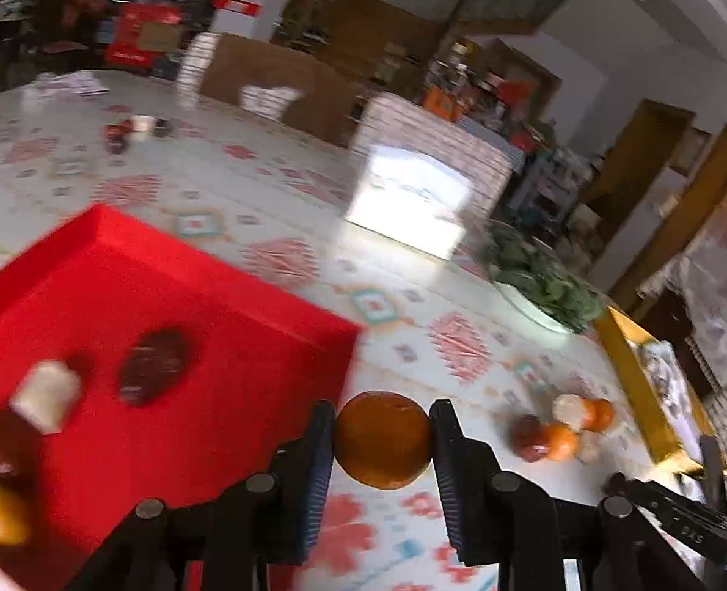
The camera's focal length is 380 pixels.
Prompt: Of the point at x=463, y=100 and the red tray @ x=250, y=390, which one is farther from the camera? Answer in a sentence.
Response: Of the pair the red tray @ x=250, y=390 and the point at x=463, y=100, the one farther out is the point at x=463, y=100.

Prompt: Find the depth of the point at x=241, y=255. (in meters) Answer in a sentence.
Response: The distance from the camera to the point at x=241, y=255 is 0.315 m.

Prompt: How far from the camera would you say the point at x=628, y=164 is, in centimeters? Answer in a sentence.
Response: Measured from the camera, the point at x=628, y=164 is 287.9 cm away.

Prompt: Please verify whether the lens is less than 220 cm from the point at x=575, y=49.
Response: no

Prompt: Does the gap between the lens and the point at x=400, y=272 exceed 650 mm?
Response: no

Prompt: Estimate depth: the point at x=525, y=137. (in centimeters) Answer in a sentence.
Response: The point at x=525, y=137 appears at a camera distance of 252.0 cm.

